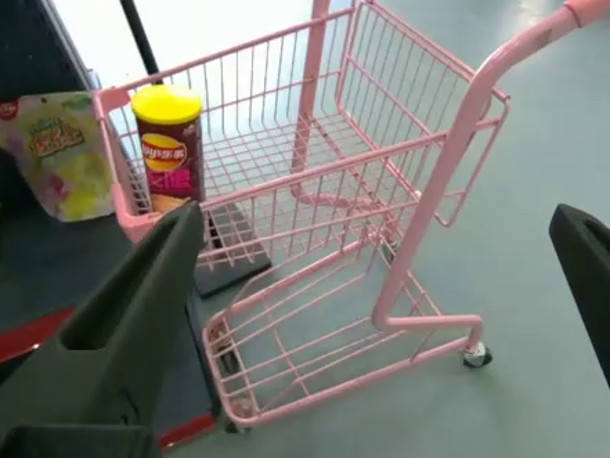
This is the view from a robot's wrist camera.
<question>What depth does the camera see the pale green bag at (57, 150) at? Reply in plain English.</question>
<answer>The pale green bag at (57, 150) sits about 0.727 m away.</answer>
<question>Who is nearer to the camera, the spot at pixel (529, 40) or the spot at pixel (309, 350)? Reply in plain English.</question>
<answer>The spot at pixel (529, 40), I think.</answer>
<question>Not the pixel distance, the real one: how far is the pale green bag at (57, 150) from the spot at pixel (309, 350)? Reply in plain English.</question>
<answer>That's roughly 0.715 m.</answer>
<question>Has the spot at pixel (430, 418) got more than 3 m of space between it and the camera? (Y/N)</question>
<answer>N.</answer>
